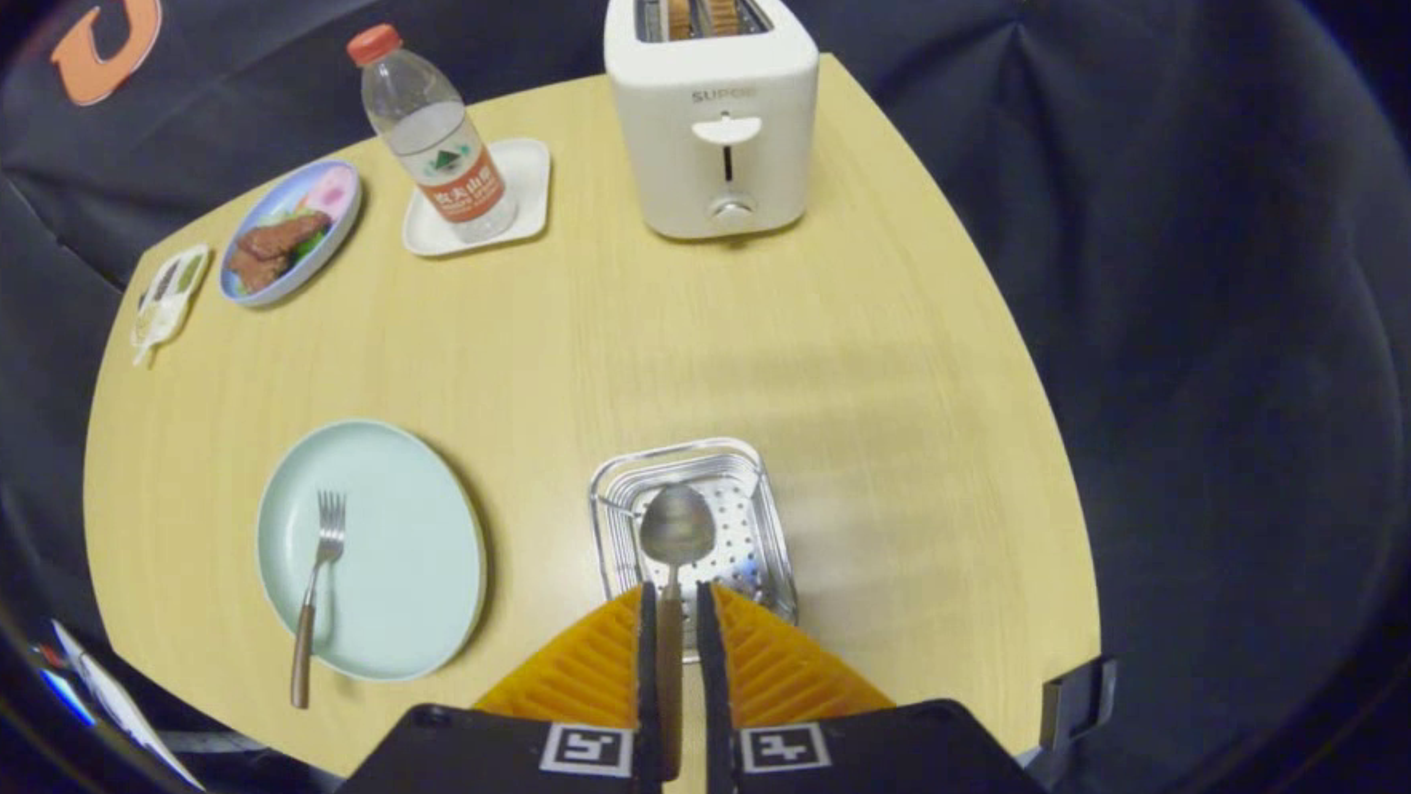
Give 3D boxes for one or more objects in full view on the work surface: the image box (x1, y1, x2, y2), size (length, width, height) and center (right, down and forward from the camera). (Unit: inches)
- light green plate: [257, 420, 486, 681], [8.3, 8.1, 0.7], [-9.4, 5.2, 10.8] in

